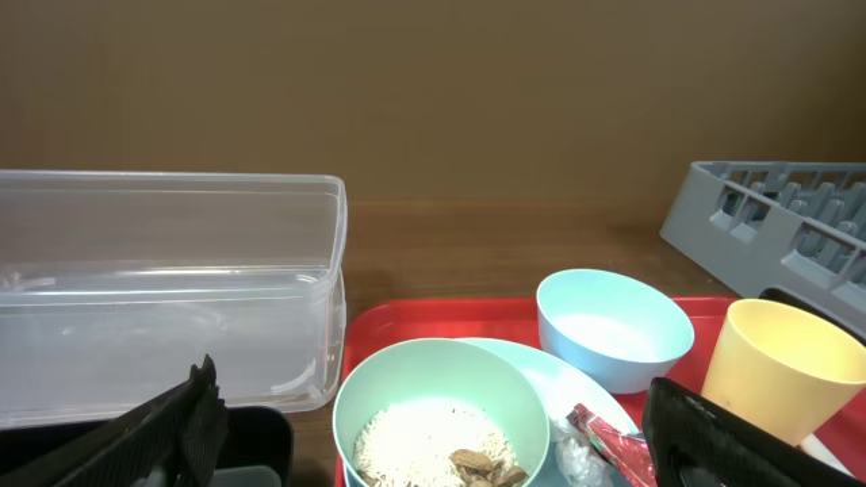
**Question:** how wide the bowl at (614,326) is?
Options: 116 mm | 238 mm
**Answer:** 116 mm

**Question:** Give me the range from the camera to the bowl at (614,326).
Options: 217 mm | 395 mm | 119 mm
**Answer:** 395 mm

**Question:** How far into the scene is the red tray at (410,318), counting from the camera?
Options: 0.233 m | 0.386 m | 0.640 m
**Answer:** 0.386 m

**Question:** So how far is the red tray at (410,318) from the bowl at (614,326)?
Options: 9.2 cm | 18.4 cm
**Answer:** 18.4 cm

